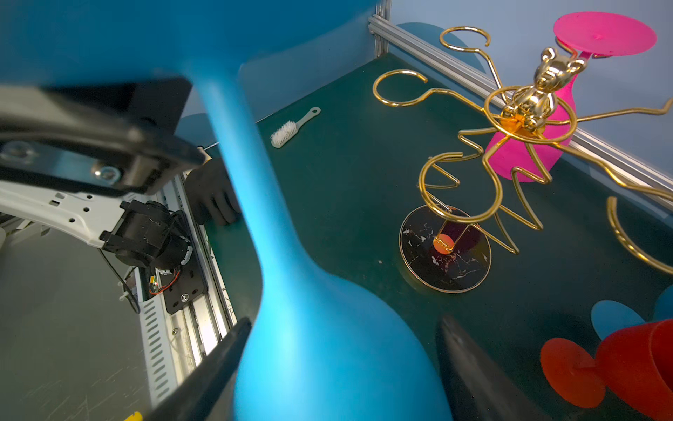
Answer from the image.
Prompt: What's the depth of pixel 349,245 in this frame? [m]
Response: approximately 0.463 m

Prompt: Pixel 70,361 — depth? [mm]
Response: approximately 403 mm

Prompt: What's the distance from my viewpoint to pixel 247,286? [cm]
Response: approximately 44.1 cm

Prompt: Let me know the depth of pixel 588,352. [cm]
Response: approximately 34.3 cm

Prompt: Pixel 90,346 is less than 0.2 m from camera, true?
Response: no

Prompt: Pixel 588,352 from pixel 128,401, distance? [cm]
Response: approximately 69.1 cm

